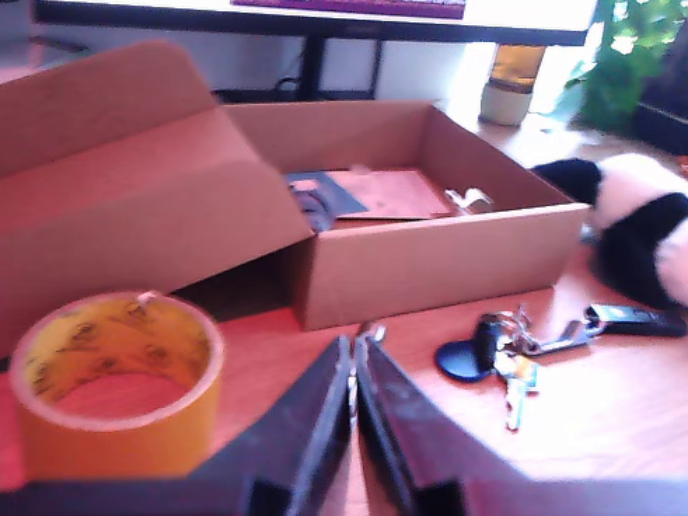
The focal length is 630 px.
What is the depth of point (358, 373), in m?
0.114
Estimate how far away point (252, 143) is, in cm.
52.1
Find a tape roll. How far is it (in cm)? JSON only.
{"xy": [117, 333], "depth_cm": 31.2}
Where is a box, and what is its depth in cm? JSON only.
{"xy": [359, 274], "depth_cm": 36.8}
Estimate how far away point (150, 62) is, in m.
0.454
